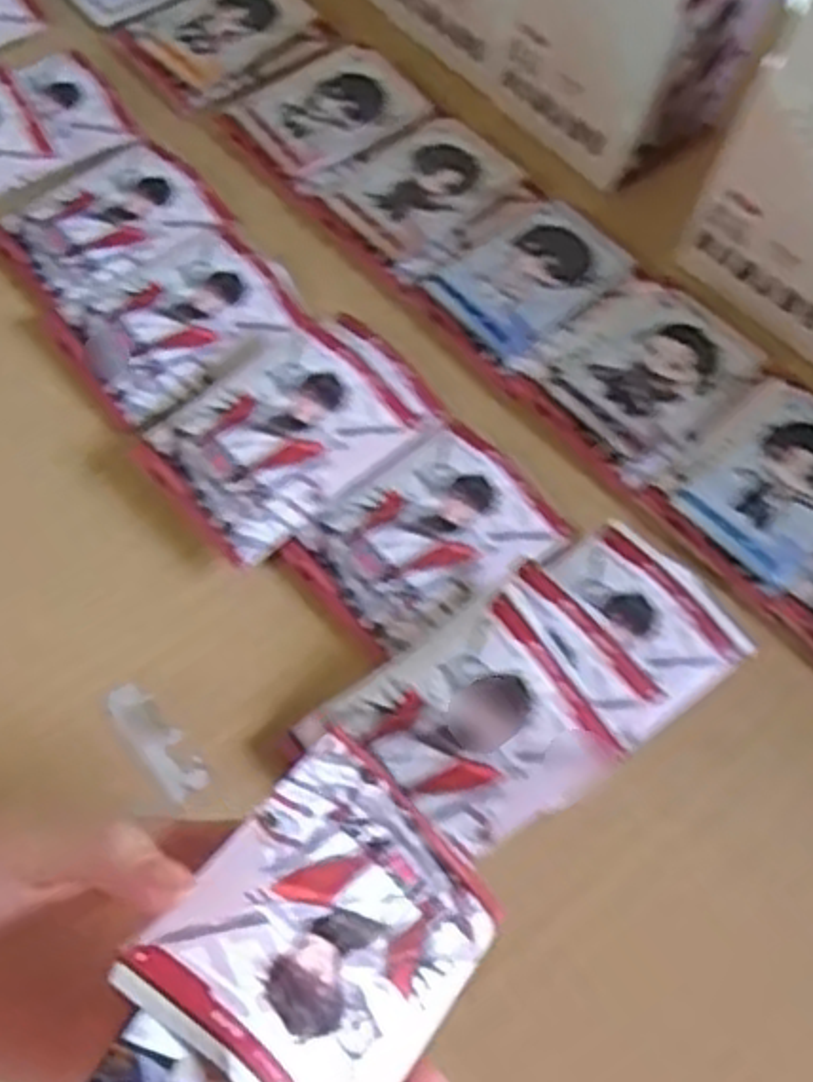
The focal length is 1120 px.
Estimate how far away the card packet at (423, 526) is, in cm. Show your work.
Edge pixels: (334, 616), (517, 472)
Physical size ≈ 9.4 cm
Size in pixels = √((517 - 334)² + (616 - 472)²) = 233 px
Depth = focal length · physical size / size in pixels = 1120 · 9.4 / 233 = 45.2 cm
